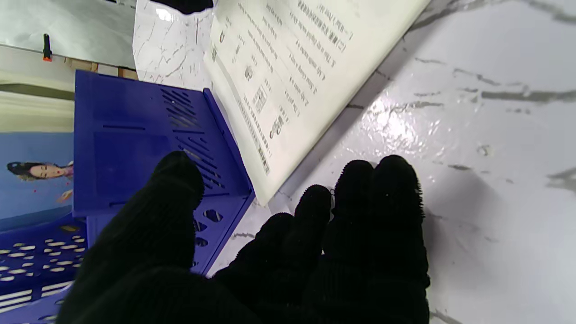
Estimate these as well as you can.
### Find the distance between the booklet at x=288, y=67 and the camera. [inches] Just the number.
6.8

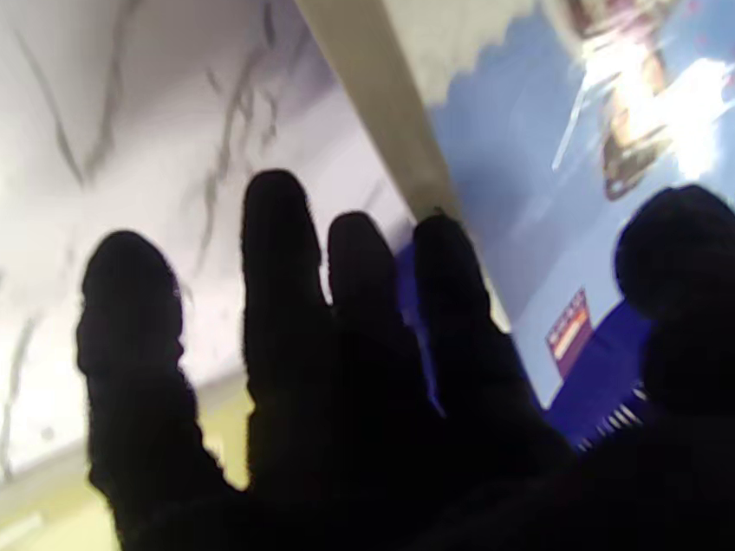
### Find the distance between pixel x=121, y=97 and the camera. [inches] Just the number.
4.8

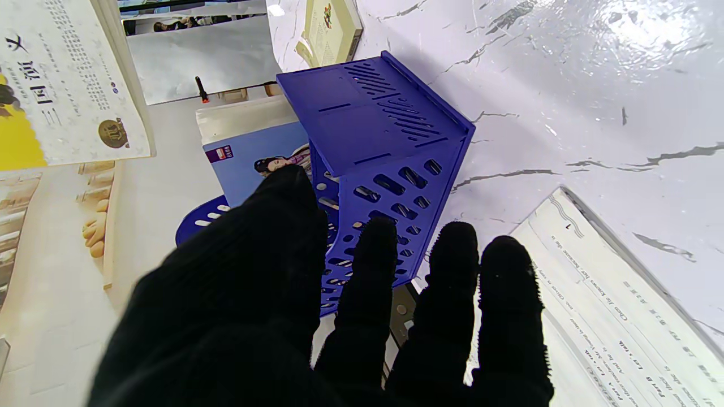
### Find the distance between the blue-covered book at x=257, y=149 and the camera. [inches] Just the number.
11.9

